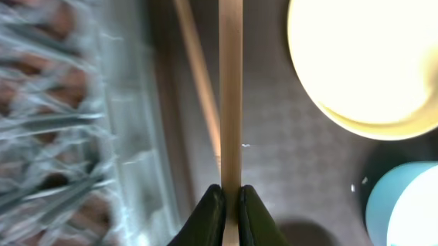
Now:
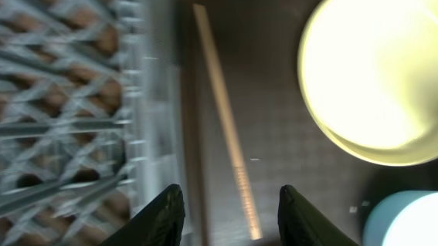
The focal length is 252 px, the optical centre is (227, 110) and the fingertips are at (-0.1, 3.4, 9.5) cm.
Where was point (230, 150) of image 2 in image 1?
[210, 128]
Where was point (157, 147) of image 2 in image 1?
[132, 144]
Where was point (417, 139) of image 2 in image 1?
[416, 109]
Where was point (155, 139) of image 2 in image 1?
[129, 135]
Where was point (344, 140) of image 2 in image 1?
[341, 117]
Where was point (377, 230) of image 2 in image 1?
[381, 208]
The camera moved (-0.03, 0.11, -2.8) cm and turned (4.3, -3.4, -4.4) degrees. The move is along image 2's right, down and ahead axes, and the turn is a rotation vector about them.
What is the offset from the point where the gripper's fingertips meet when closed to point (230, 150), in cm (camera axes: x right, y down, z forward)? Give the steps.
Same point in image 1: (210, 128)
Lens distortion: small
With the camera's turn undone = (210, 128) rotated by (-4.3, 3.4, 4.4) degrees = (223, 146)
Disparity in x = 223 − 230 = -7 px, too small to triangulate
Depth ≈ 24.9 cm
Right of the camera = (x − centre x) × depth ÷ focal length = (230 − 227) × 24.9 ÷ 252 = 0.3 cm
Down from the camera = (y − centre y) × depth ÷ focal length = (150 − 110) × 24.9 ÷ 252 = 4.0 cm
Offset = (right, down, depth) − fingertips = (0.3, 4.0, 24.9) − (-0.1, 3.4, 9.5) = (0.4, 0.6, 15.4) cm
Would closing now pinch that exact spot? no
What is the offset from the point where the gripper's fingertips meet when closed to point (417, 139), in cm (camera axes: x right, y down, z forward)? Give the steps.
Same point in image 1: (416, 109)
Lens distortion: small
With the camera's turn undone = (416, 109) rotated by (-4.3, 3.4, 4.4) degrees = (440, 144)
Disparity in x = 440 − 417 = 23 px
Pixels from centre = 440 − 227 = 213 px
Depth = (focal length × move right − pixels from centre × move ahead) ÷ disparity = (252 × (-0.03) − 213 × (-2.8)) ÷ 23 = (-7.56 − (-596.4)) ÷ 23 = 588.84 ÷ 23 = 25.6 cm
Right of the camera ≈ 19.6 cm
Down from the camera ≈ 3.0 cm
Offset = (right, down, depth) − fingertips = (19.6, 3.0, 25.6) − (-0.1, 3.4, 9.5) = (19.7, -0.4, 16.1) cm
Would closing now pinch that exact spot? no
